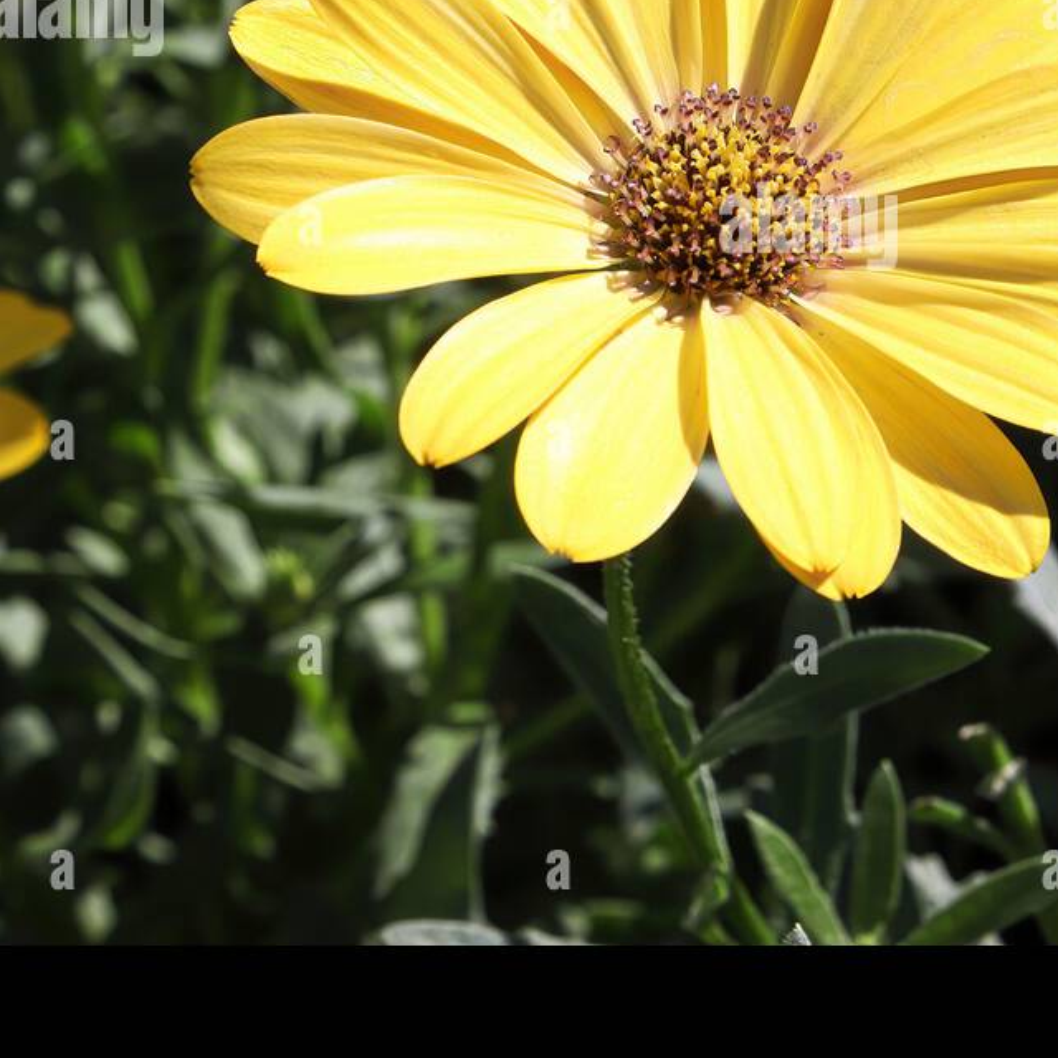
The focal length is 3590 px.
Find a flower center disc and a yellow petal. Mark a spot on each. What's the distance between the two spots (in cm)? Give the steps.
Flower center disc: pixel (723, 199), depth ≈ 21.3 cm
Yellow petal: pixel (1038, 121), depth ≈ 20.2 cm
Offset in the image plane ≈ 1.8 cm
Depth offset = 21.3 - 20.2 = 1.1 cm
Total distance = sqrt(offset in the image plane^2 + depth offset^2) = sqrt(1.8^2 + 1.1^2) = 2.1 cm
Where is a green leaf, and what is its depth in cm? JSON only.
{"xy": [835, 686], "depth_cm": 21.0}
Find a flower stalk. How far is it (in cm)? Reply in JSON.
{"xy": [670, 756], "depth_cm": 20.5}
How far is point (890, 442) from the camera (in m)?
0.20
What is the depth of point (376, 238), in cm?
18.9
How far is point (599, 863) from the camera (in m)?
0.27
